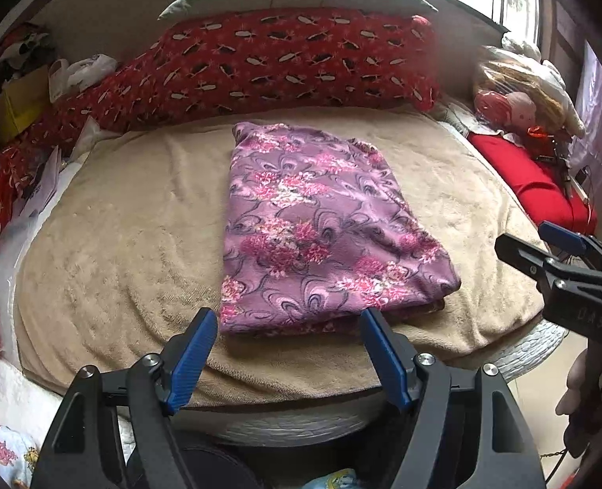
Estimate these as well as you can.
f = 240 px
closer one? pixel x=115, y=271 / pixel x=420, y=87 pixel x=115, y=271
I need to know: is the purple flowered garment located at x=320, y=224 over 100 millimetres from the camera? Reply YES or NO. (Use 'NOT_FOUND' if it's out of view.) YES
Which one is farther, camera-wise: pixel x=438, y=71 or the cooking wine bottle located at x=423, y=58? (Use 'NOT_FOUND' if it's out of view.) NOT_FOUND
